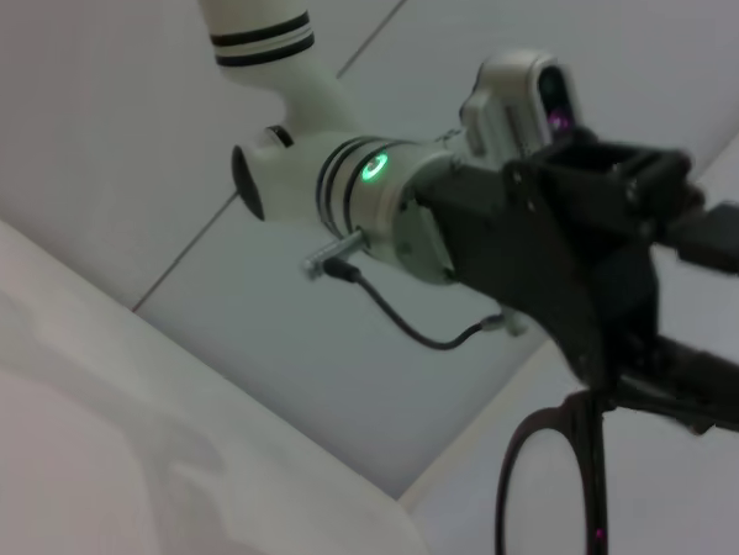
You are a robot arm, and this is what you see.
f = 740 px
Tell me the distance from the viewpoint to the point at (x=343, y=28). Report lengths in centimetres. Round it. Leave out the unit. 71
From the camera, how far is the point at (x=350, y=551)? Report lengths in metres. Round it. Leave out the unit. 0.63
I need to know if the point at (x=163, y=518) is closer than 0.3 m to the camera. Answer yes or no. no
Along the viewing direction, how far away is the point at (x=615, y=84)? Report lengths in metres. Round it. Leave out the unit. 0.79
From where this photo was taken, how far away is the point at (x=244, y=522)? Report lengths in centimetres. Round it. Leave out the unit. 53
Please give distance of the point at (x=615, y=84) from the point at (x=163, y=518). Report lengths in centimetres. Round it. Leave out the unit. 61
